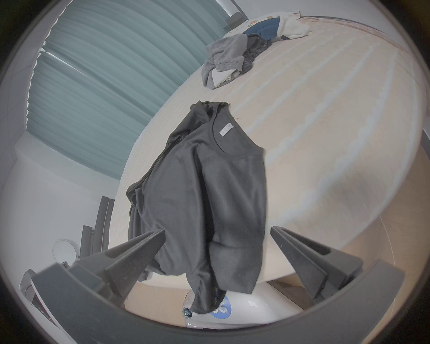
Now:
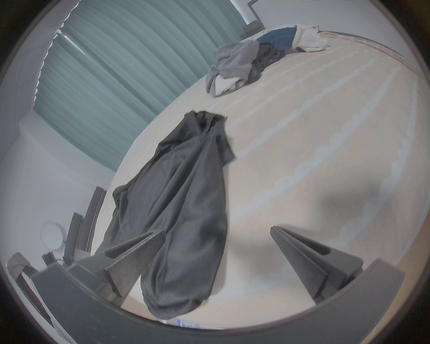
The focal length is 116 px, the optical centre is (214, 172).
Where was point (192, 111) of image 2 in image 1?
[199, 102]
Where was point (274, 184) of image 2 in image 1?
[279, 144]
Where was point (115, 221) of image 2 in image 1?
[134, 217]
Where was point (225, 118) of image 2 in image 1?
[228, 104]
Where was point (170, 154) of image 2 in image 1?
[182, 143]
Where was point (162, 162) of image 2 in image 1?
[175, 152]
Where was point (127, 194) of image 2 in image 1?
[142, 190]
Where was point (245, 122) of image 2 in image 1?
[247, 105]
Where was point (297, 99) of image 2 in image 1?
[287, 81]
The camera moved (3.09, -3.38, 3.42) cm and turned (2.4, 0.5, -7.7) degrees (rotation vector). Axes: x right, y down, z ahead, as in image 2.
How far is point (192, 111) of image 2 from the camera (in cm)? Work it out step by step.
Same point in image 1: (199, 102)
Lens distortion: too large to triangulate
Depth ≈ 23.4 cm
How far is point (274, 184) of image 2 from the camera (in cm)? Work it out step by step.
Same point in image 1: (279, 144)
Lens distortion: too large to triangulate
Depth ≈ 11.7 cm
